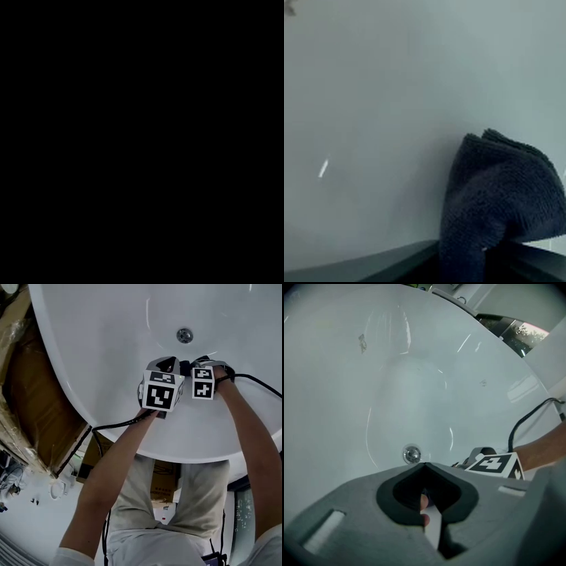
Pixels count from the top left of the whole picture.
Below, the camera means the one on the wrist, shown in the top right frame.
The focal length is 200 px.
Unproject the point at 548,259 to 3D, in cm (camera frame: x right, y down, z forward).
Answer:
(4.7, 4.7, 6.5)

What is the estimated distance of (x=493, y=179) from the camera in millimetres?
88

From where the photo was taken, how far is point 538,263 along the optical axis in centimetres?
6.3

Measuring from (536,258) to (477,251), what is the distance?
0.96 inches

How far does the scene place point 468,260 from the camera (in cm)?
7.9

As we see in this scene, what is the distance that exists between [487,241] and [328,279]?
6.2cm

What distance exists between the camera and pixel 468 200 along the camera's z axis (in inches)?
3.38

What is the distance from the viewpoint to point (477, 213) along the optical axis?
82 millimetres

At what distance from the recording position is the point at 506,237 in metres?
0.09

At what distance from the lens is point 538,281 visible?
0.177 ft

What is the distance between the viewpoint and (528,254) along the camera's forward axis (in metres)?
0.07

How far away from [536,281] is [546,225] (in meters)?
0.04

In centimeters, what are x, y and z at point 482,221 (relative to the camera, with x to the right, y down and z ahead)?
(2.3, 3.4, 8.0)

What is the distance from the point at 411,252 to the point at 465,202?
0.03 meters
